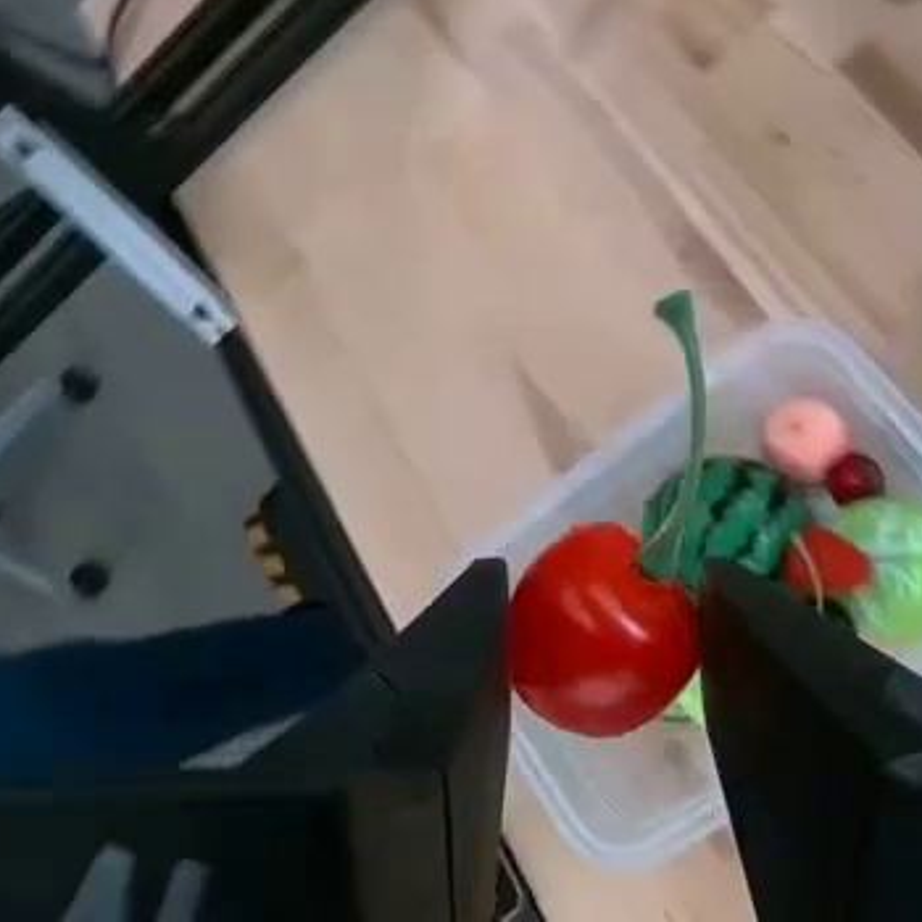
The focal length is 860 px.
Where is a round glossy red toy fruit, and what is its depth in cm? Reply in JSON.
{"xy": [601, 620], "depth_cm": 9.8}
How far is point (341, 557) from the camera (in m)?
0.434
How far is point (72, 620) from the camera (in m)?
1.632
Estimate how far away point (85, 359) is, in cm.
172.4
